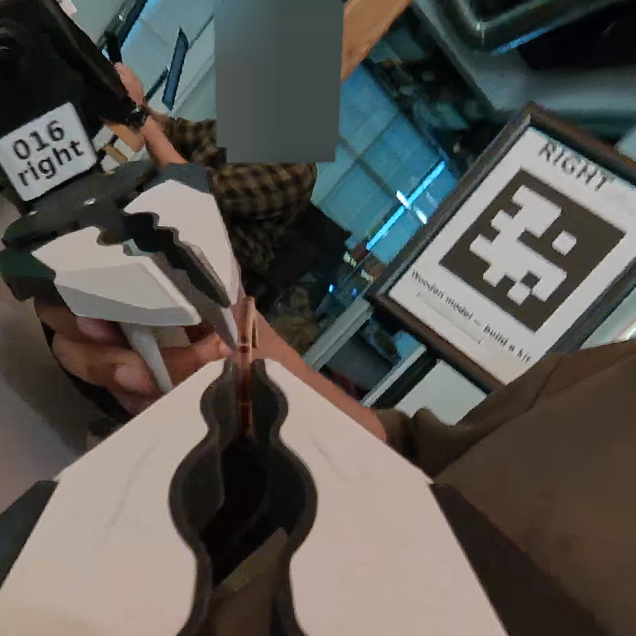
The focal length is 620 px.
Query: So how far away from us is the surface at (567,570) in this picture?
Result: That's 24.6 cm.
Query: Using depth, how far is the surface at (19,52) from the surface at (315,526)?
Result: I get 24.6 cm.
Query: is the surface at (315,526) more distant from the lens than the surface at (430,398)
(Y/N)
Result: N.
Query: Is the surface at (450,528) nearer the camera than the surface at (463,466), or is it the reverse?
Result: the surface at (450,528)
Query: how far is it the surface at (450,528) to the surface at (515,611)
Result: Estimated: 1.5 cm.
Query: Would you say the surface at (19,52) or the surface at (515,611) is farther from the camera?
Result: the surface at (19,52)
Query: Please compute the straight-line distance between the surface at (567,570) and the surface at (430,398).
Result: Looks like 277.1 cm.
